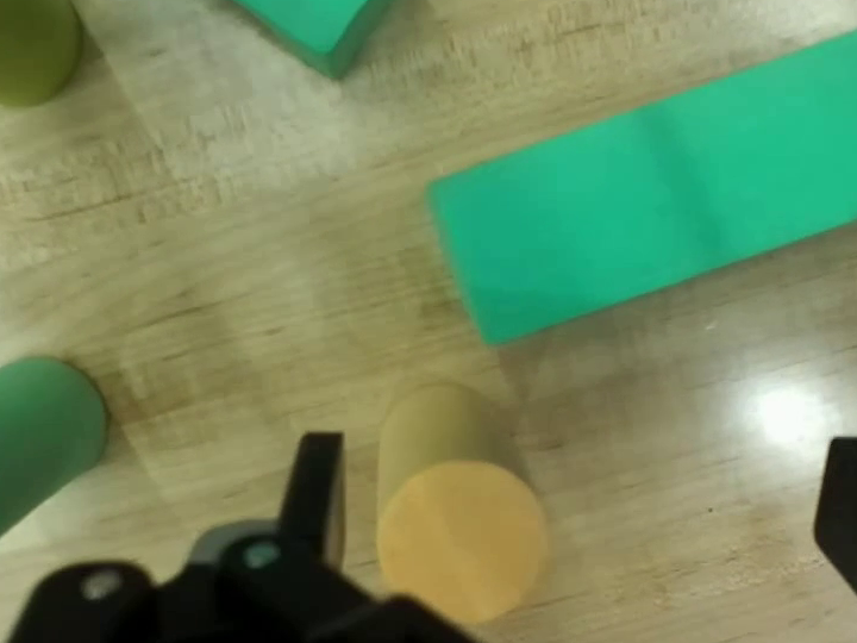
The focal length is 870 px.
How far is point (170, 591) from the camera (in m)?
0.114
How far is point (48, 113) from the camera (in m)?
0.246
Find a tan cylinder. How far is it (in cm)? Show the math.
Location: (463, 547)
Endpoints: (380, 503), (539, 503)
Apparent span = 539 - 380 = 159 px
Real span ≈ 3.4 cm
Depth = focal length × real span / apparent span = 870 × 3.4 / 159 = 18.6 cm
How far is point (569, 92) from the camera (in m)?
0.247
